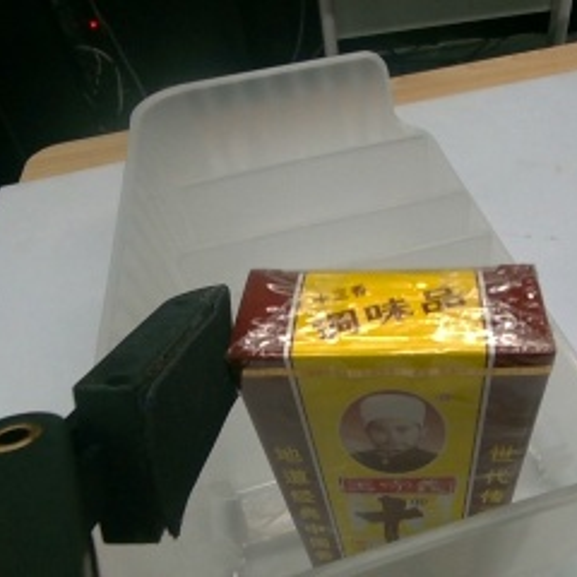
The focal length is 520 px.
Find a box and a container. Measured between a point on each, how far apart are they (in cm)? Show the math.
Box: at (390, 359), depth ≈ 9.8 cm
Container: at (284, 176), depth ≈ 25.6 cm
Difference across the image ≈ 8.2 cm
Depth difference = 25.6 - 9.8 = 15.8 cm
Distance = sqrt(difference across the image^2 + depth difference^2) = sqrt(8.2^2 + 15.8^2) = 17.8 cm
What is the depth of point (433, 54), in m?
1.791
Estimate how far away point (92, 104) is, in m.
1.376
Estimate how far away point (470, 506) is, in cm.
13.0
